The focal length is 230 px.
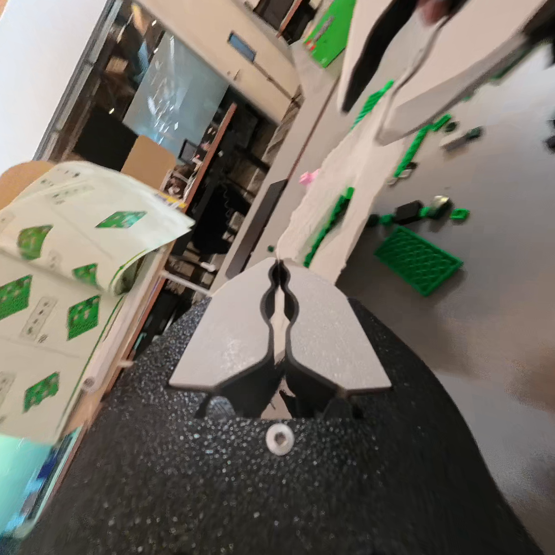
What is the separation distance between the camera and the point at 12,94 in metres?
2.522

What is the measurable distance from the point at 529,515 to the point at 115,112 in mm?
4415

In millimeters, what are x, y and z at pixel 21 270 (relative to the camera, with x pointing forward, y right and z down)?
(296, -325, -8)

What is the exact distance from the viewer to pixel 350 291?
0.747 feet

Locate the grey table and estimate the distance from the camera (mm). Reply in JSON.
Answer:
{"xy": [495, 300], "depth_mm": 135}

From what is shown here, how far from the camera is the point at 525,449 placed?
0.105 meters

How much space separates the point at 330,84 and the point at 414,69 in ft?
1.768

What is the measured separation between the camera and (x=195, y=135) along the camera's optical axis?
11.500 ft

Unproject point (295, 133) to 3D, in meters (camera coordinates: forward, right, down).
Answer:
(0.579, 0.045, -0.358)

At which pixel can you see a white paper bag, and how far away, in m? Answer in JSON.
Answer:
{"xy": [324, 192], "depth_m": 0.143}

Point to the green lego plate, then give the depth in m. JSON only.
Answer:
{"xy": [417, 260], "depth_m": 0.180}

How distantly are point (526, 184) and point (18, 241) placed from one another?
485 mm

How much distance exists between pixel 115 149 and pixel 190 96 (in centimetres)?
282.1

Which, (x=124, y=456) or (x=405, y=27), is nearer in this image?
(x=124, y=456)

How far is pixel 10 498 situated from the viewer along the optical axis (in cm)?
329.1

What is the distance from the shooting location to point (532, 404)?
10.9 centimetres

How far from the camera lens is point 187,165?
6.816ft

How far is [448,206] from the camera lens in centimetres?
18.1

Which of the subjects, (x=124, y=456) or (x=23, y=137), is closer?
(x=124, y=456)

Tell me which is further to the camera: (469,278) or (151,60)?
(151,60)

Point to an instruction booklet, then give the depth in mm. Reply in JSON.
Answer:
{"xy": [60, 240], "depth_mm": 276}
